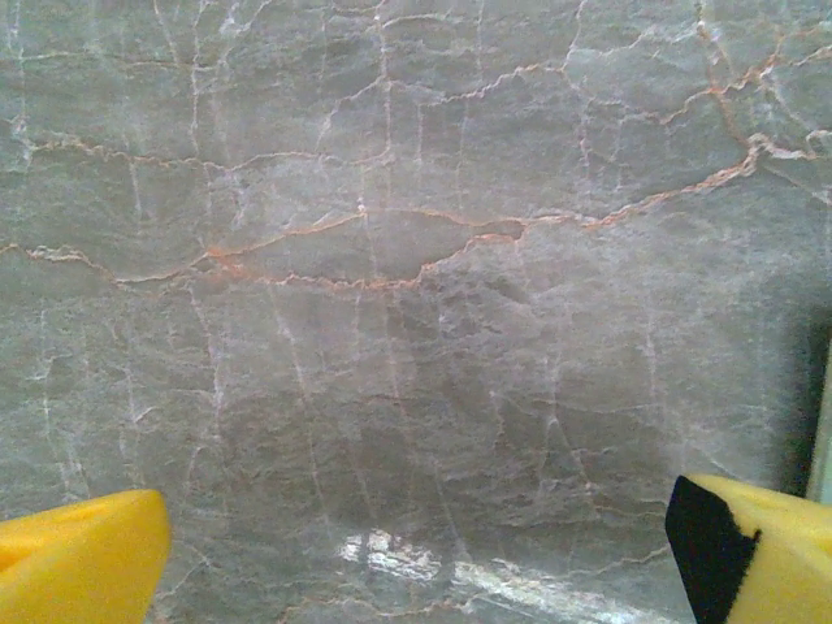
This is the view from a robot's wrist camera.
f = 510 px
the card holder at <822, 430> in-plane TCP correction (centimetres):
right by 8.9, up by 0.0
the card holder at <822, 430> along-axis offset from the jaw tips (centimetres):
2.1
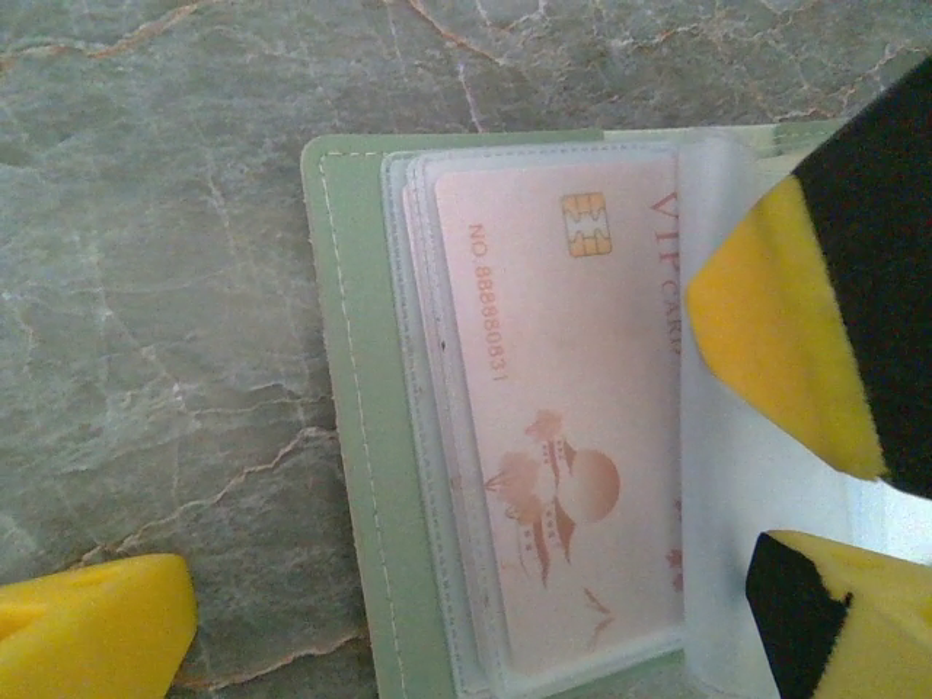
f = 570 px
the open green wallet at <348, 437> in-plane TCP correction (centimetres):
left by 2.0, up by 1.6
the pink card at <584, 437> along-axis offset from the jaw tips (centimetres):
1.6
